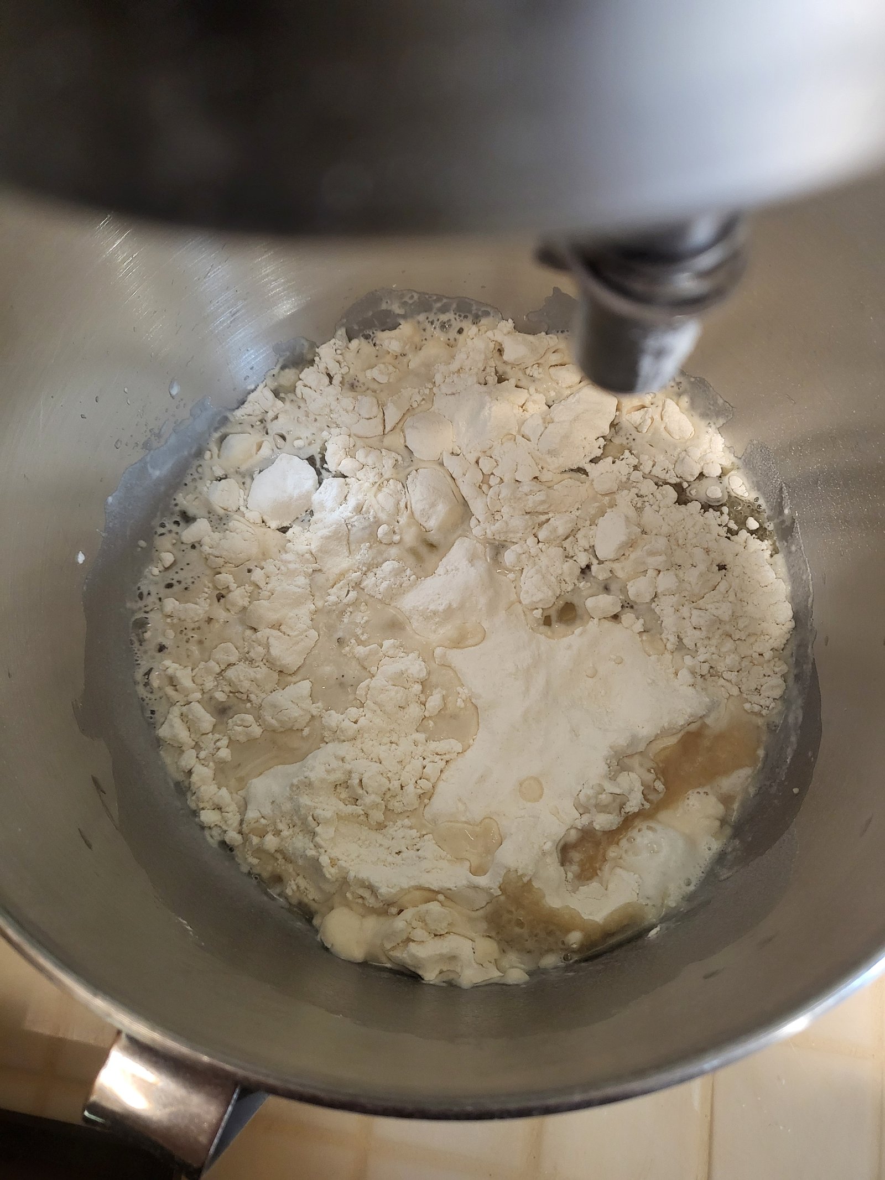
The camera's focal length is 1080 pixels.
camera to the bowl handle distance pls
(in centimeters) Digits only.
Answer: 19.9
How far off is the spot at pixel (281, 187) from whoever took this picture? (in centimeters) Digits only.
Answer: 12.3
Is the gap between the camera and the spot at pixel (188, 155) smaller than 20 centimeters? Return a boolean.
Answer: true
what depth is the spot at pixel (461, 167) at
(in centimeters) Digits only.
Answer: 12.3
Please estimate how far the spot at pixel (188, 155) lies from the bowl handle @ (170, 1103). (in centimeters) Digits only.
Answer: 16.3
